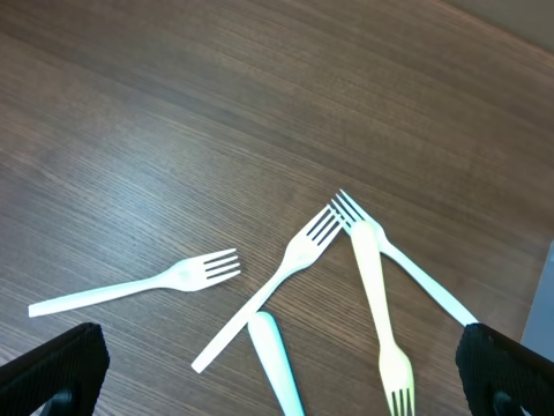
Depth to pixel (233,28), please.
0.387 meters.
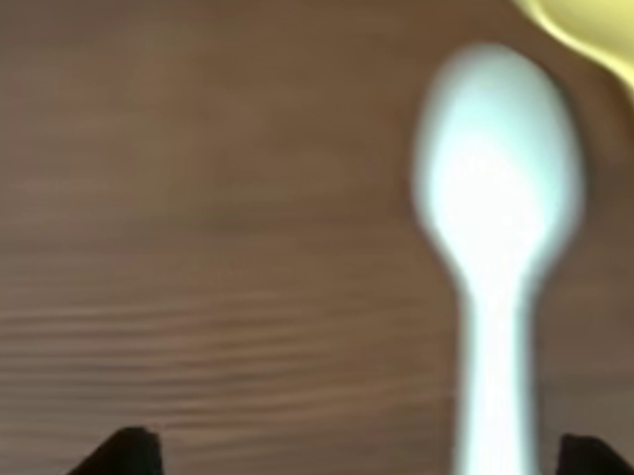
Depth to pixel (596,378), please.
0.214 meters.
